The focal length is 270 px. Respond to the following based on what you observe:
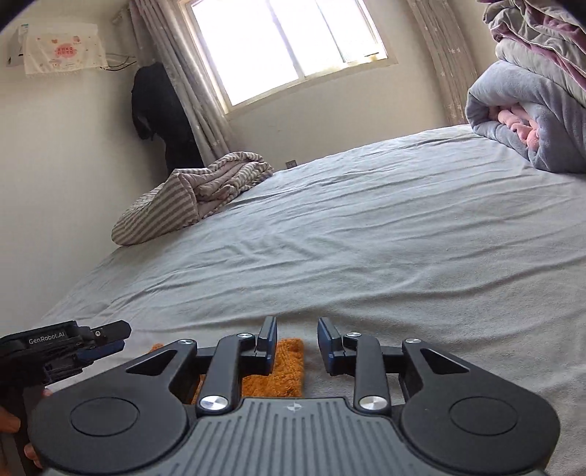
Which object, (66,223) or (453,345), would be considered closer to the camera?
(453,345)

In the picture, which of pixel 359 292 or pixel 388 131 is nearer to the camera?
pixel 359 292

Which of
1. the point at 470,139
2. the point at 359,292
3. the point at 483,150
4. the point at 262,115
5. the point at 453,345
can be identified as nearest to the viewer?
the point at 453,345

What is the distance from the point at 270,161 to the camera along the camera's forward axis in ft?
6.614

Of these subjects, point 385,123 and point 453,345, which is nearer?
point 453,345

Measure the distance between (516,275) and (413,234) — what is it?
140 mm

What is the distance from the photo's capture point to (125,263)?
2.347 feet

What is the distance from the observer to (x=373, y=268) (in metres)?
0.273

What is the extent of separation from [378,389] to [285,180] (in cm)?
84.0

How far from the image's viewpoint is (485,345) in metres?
0.146

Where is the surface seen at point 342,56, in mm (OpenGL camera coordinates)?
(349, 1519, -1615)

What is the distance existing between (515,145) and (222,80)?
216.0cm

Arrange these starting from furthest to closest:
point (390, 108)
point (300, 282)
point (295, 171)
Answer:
point (390, 108) > point (295, 171) > point (300, 282)

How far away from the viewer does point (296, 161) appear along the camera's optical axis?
1980mm

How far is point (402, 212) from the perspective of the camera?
0.361 m

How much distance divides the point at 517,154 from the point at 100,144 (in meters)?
2.197

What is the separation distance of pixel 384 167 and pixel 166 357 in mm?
624

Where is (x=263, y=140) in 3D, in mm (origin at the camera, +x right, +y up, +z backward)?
(-248, 902, -1945)

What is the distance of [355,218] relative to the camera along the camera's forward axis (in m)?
0.396

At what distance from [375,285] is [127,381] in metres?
0.225

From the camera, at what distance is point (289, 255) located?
0.369 m

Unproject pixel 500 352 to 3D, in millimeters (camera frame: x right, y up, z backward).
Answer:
(136, -62, -135)

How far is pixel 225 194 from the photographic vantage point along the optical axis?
0.848 m
